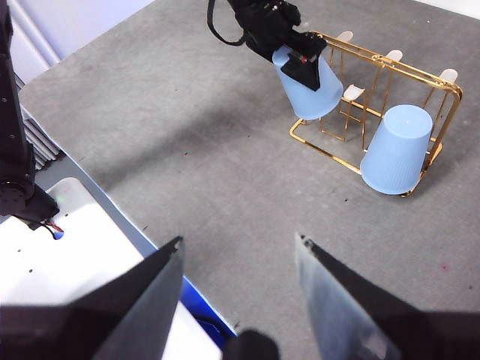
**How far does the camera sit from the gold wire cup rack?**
0.616 m

